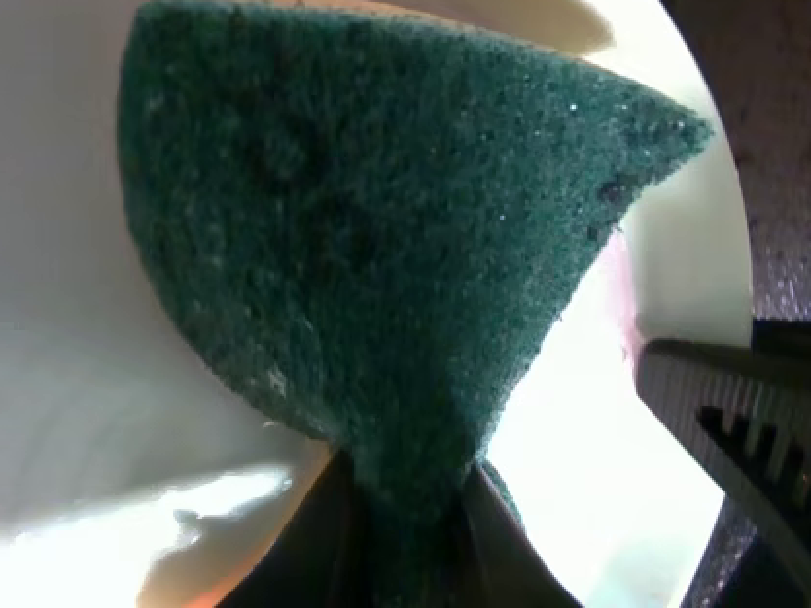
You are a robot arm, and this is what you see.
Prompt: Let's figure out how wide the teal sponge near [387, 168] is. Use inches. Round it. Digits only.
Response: 3

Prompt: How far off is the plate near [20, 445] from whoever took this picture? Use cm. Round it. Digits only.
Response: 9

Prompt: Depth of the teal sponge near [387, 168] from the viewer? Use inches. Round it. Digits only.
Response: 3

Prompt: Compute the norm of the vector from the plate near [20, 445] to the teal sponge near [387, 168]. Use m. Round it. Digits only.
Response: 0.06

